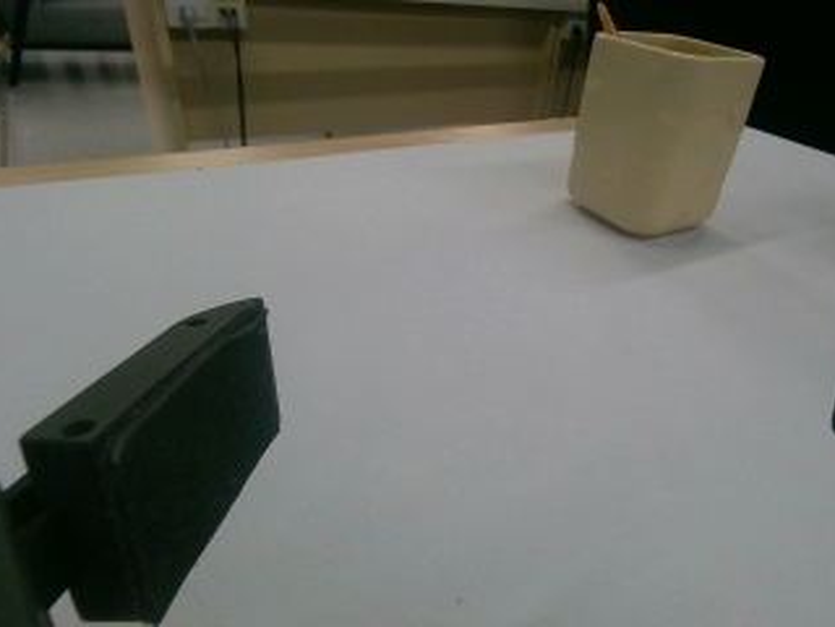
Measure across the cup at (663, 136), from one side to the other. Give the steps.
True span ≈ 10.2 cm
Edges: (577, 117), (735, 152)
Span in pixels = sqrt((735 - 577)^2 + (152 - 117)^2) = 162 px
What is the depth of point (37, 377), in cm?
21.0
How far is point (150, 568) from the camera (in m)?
0.061
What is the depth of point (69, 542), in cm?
5.7
